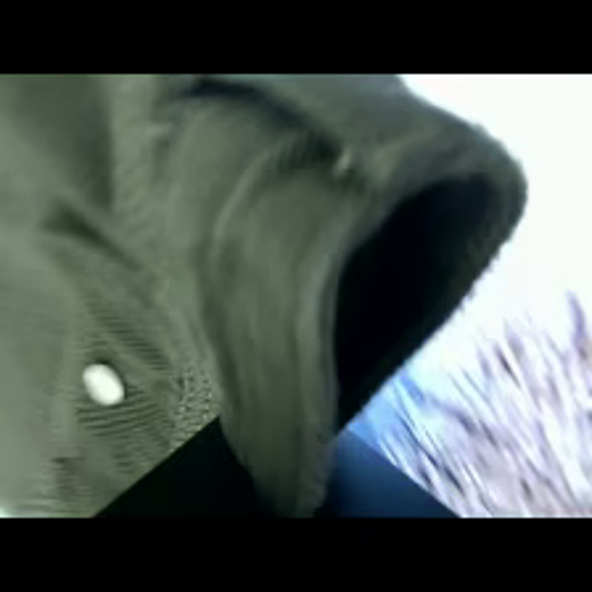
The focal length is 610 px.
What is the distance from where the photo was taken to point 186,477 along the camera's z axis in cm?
12.3

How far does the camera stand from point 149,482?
0.124 m
